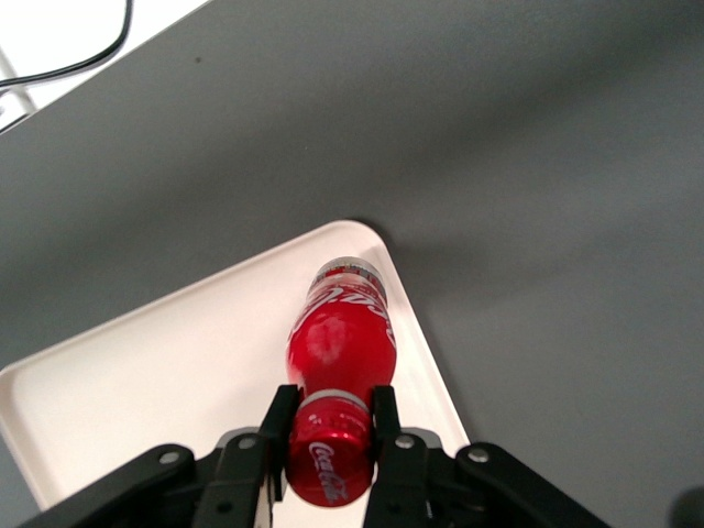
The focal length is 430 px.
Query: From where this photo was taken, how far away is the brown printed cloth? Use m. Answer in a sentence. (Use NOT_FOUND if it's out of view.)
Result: NOT_FOUND
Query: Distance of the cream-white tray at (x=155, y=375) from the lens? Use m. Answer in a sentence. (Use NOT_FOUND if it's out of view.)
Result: Along the camera's viewing axis, the cream-white tray at (x=155, y=375) is 0.356 meters out.
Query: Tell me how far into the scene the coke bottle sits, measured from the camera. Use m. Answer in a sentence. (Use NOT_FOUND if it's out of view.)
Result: The camera sees the coke bottle at a depth of 0.162 meters.
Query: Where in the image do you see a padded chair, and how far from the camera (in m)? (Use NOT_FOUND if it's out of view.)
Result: NOT_FOUND
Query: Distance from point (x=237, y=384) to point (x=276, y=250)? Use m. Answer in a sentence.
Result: A string stretched from point (x=276, y=250) to point (x=237, y=384) would measure 0.118 meters.
